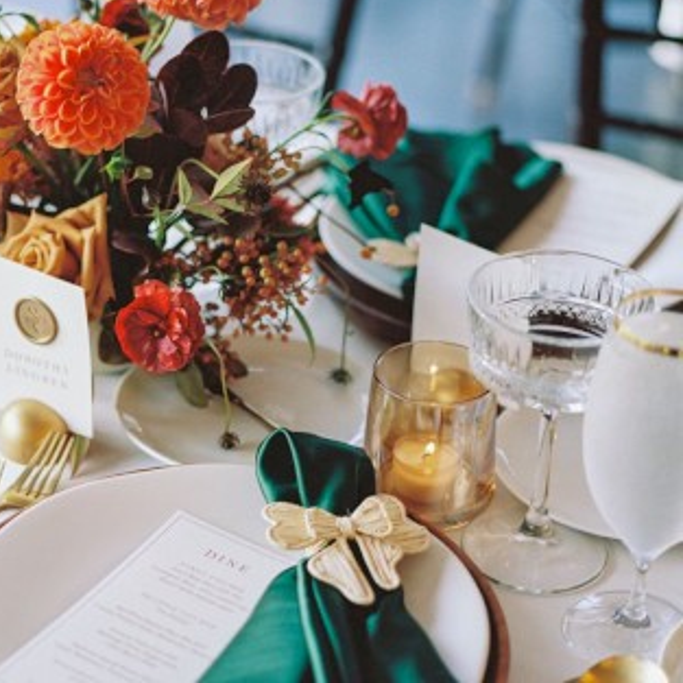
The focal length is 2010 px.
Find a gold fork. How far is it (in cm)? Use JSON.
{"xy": [12, 500], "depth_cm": 100.7}
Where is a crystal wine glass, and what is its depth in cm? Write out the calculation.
Location: (546, 378)
Endpoints: (529, 592), (546, 252)
Size in the image = √((546 - 529)² + (592 - 252)²) = 340 px
Real size ≈ 16.7 cm
Distance from the camera = focal length · real size / size in the image = 2010 · 16.7 / 340 = 98.7 cm
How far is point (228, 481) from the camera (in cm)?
98.5
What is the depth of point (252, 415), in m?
1.088
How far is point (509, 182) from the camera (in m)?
1.251
